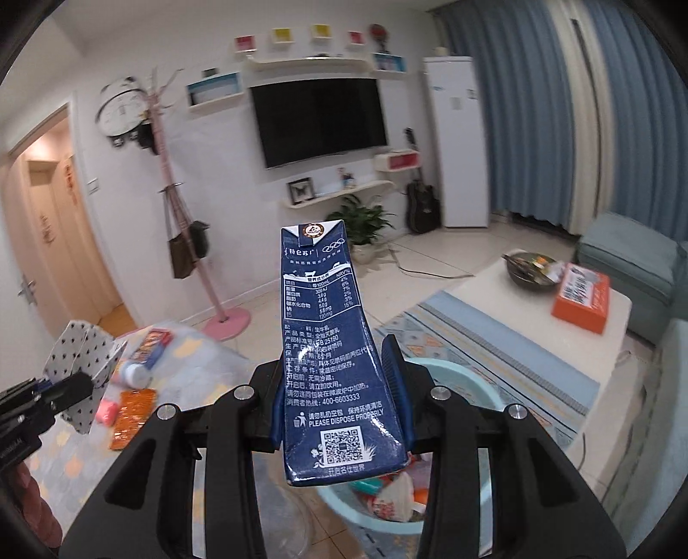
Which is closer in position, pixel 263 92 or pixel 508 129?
pixel 263 92

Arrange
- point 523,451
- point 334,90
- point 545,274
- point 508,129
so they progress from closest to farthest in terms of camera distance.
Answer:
point 523,451 → point 545,274 → point 334,90 → point 508,129

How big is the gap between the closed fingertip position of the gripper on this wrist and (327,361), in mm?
42

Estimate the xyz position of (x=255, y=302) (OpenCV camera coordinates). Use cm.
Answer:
(-67.0, 17.0, 193.2)

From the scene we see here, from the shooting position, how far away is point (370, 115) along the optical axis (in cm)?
187.3

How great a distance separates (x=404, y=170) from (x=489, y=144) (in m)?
0.915

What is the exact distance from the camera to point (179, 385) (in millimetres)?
307

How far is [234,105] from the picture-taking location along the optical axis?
1.415 meters

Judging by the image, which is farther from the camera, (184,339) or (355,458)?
(184,339)

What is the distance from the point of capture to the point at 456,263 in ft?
6.243

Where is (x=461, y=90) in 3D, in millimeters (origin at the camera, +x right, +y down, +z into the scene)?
(1027, -1656, 1720)

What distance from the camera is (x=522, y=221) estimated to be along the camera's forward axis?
2271 mm

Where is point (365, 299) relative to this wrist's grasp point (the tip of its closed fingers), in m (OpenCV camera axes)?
(0.137, 0.090, 1.595)

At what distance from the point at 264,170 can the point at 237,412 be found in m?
1.904

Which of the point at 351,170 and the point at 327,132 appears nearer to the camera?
the point at 327,132

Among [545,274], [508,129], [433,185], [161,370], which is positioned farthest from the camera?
[433,185]

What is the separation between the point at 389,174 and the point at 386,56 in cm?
117.2

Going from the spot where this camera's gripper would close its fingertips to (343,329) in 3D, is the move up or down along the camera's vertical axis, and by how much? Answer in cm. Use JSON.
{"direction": "up", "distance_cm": 1.8}

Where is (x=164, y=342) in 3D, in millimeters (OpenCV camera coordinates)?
(-323, 112, 388)

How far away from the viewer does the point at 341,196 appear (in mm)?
2076

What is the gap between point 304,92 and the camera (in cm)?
154.7

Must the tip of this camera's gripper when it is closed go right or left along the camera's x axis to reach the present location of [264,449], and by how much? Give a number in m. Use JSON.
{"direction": "left", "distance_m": 0.024}

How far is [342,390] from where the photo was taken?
81 mm

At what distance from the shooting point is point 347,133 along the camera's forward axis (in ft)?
6.049

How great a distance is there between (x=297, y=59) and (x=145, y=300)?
2.064 metres

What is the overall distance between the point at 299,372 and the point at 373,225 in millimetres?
1955

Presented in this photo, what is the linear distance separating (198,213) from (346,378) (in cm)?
185.4
